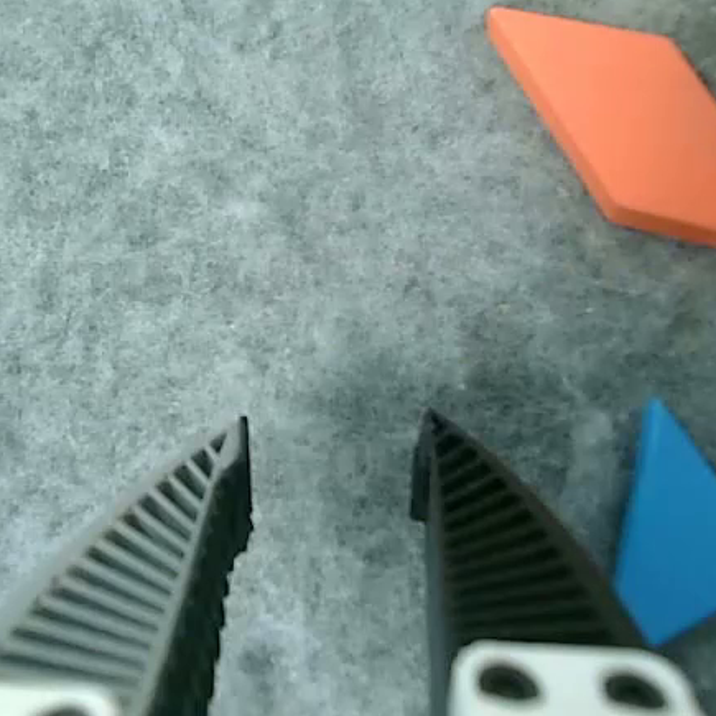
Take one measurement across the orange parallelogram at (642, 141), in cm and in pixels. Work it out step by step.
True span ≈ 2.6 cm
Edge pixels: (586, 182), (708, 93)
Apparent span = √((708 - 586)² + (182 - 93)²) = 151 px
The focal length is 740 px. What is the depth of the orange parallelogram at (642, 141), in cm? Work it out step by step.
Distance = focal length × true span / apparent span = 740 × 2.6 / 151 = 12.7 cm
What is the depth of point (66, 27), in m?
0.180
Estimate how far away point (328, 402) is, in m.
0.152
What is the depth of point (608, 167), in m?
0.136
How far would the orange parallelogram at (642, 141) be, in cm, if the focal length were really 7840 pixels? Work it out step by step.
Distance = focal length × true span / apparent span = 7840 × 2.6 / 151 = 135.0 cm
